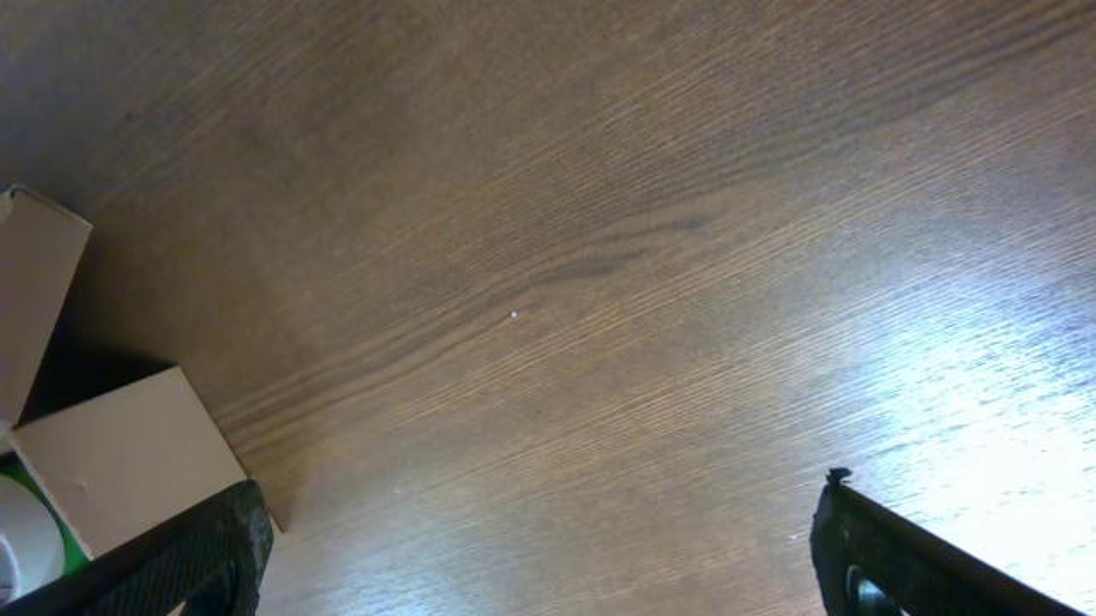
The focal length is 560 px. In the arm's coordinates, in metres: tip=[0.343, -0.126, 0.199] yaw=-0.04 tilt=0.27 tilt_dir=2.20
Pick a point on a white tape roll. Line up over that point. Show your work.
White tape roll: at (31, 548)
Where the gripper would land: (611, 288)
Error right in the picture ~ -0.335 m
Error up in the picture ~ -0.160 m
Picture right, in the arm's axes = (cos(yaw), sin(yaw)) = (cos(-0.04), sin(-0.04)) = (0.999, -0.040)
Picture up, in the arm's axes = (-sin(yaw), cos(yaw)) = (0.040, 0.999)
Move = error right * picture right + error up * picture up = -0.335 * (0.999, -0.040) + (-0.160) * (0.040, 0.999) = (-0.341, -0.146) m
Goal = tip + move = (0.343, -0.126) + (-0.341, -0.146) = (0.002, -0.272) m
Distance to move = sqrt((-0.341)**2 + (-0.146)**2) = 0.371 m
Lined up to begin with (within 0.02 m)? 0.371 >= 0.02, so no
